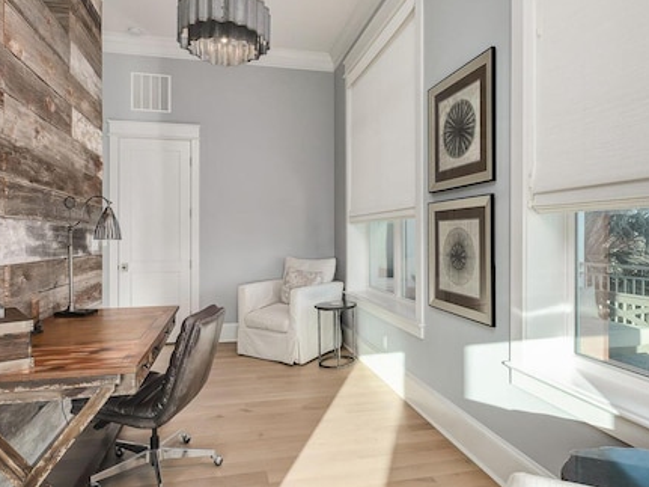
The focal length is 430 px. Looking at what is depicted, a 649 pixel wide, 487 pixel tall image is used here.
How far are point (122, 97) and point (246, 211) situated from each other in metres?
1.75

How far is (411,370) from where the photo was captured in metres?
3.08

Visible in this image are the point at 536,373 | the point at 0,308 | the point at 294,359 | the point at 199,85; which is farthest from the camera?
the point at 199,85

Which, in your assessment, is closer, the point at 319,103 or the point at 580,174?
the point at 580,174

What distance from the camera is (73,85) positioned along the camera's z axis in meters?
2.65

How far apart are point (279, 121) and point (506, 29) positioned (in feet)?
10.6

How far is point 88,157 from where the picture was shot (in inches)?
114

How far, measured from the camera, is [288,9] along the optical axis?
396cm

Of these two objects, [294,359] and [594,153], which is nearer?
[594,153]

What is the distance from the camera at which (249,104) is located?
4873 millimetres

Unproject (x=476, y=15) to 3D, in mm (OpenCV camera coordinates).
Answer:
(789, -1183, 2265)

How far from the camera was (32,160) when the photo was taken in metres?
2.14

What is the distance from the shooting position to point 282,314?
13.6ft

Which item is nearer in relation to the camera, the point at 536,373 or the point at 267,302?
the point at 536,373

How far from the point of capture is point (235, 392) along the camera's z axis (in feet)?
10.9

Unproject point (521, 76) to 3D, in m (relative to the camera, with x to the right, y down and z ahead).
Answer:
(0.87, -0.74, 1.93)

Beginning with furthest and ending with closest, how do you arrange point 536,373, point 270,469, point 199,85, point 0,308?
point 199,85
point 270,469
point 536,373
point 0,308

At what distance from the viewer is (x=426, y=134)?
2.80 m

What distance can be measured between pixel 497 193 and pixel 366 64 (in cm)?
225

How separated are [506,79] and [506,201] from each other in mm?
574

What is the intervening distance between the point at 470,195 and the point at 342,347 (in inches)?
107

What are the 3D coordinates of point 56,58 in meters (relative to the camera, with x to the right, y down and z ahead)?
(-1.50, -1.04, 2.42)

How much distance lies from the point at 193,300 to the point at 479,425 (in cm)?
338
